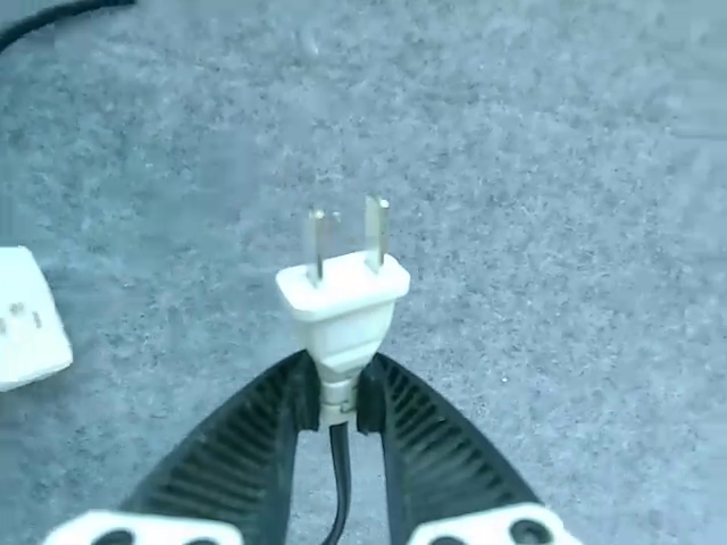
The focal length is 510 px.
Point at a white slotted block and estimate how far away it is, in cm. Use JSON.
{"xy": [25, 321], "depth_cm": 18.4}
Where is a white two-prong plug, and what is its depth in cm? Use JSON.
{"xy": [342, 298], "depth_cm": 10.2}
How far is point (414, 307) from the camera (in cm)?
22.0
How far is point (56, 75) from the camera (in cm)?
19.8
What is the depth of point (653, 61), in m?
0.23
